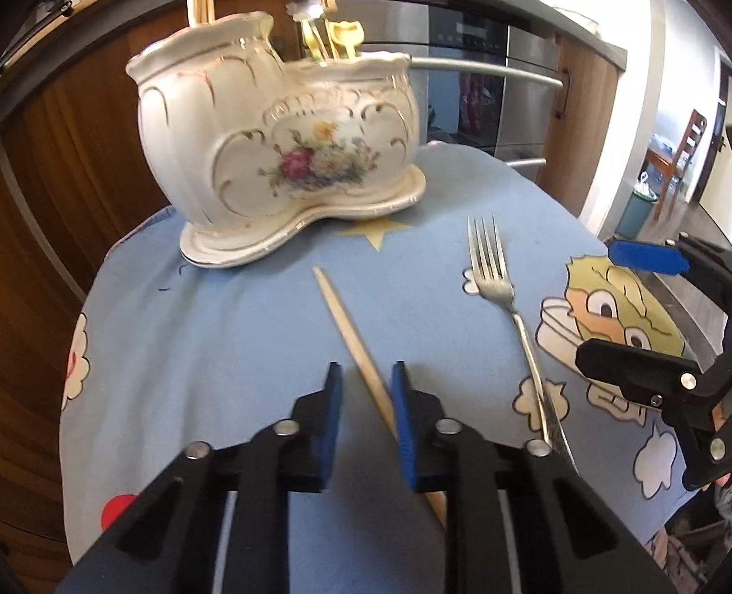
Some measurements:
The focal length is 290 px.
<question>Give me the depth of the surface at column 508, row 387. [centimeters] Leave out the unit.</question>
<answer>12.2</answer>
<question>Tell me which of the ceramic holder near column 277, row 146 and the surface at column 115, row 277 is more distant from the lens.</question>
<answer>surface at column 115, row 277</answer>
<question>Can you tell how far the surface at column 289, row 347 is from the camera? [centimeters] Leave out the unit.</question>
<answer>14.2</answer>
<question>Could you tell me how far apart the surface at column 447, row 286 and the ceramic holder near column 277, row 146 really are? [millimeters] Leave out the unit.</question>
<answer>121</answer>
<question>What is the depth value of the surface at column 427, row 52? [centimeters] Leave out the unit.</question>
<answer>33.9</answer>
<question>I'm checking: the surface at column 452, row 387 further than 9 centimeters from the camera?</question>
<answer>yes</answer>
